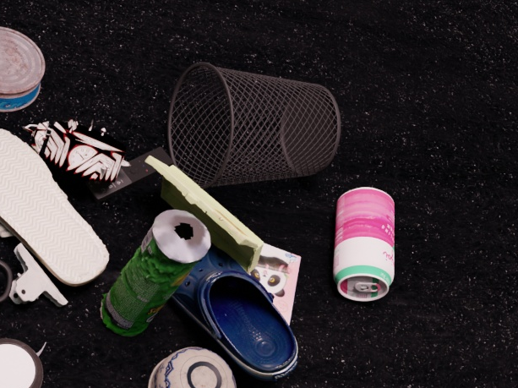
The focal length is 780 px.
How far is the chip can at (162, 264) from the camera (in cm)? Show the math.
Opposite edges: (195, 215), (118, 334)
True size across the view ≈ 17.6 cm
Size in the image = sqrt((195 - 118)^2 + (334 - 215)^2) = 142 px
Depth = focal length * true size / size in the image = 780 * 17.6 / 142 = 96.7 cm
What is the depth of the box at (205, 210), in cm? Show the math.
Opposite edges: (145, 162), (258, 260)
True size across the view ≈ 20.9 cm
Size in the image = sqrt((258 - 145)^2 + (260 - 162)^2) = 150 px
Depth = focal length * true size / size in the image = 780 * 20.9 / 150 = 108.7 cm
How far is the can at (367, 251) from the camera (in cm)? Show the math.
Opposite edges: (363, 187), (363, 302)
True size across the view ≈ 17.6 cm
Size in the image = 302 - 187 = 115 px
Depth = focal length * true size / size in the image = 780 * 17.6 / 115 = 119.4 cm
